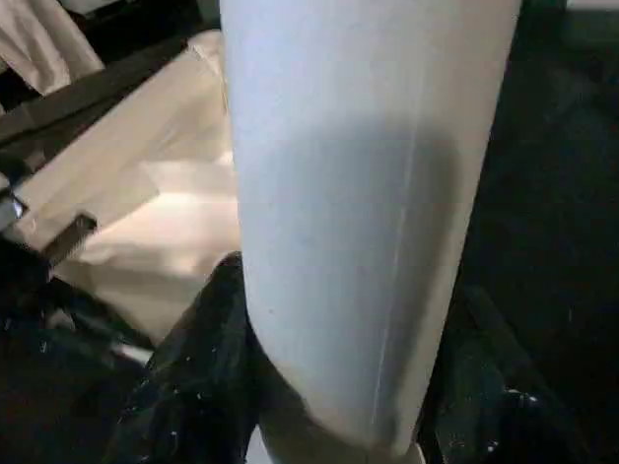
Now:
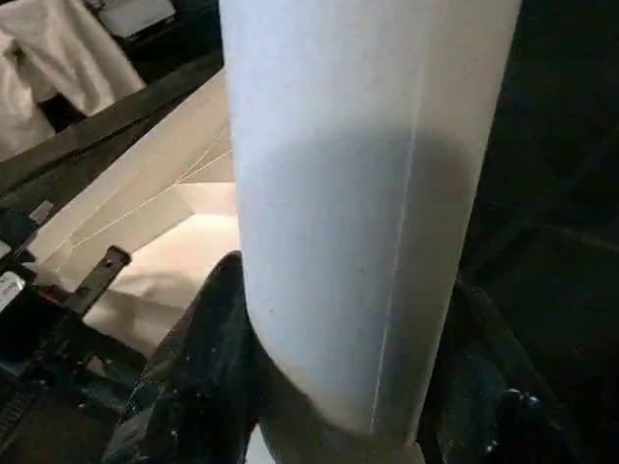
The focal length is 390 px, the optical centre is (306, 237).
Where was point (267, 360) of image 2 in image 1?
on the gripper
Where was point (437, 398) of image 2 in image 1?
on the gripper
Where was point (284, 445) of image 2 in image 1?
on the gripper
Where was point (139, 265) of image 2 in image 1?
[105, 240]
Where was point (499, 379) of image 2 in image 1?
on the gripper
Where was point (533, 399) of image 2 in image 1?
on the gripper
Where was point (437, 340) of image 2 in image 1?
on the gripper
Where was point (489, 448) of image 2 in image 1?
on the gripper
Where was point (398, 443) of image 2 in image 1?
on the gripper
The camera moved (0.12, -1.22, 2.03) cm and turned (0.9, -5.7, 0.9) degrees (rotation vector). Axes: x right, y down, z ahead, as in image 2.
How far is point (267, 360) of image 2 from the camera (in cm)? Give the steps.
Same point in image 1: it moves with the camera, so can't triangulate
Depth by eye ≈ 6.8 cm
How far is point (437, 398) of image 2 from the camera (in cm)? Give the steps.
Same point in image 1: it moves with the camera, so can't triangulate
Depth by eye ≈ 7.3 cm
